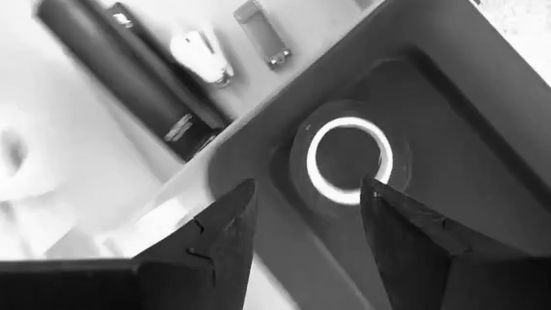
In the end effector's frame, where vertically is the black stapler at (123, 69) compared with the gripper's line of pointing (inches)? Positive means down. -1.3
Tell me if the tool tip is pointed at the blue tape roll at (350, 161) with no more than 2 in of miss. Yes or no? yes
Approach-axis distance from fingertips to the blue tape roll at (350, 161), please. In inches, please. 2.7
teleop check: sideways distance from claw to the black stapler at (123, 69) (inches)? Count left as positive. 3.5
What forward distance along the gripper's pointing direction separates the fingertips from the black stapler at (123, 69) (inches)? 2.3
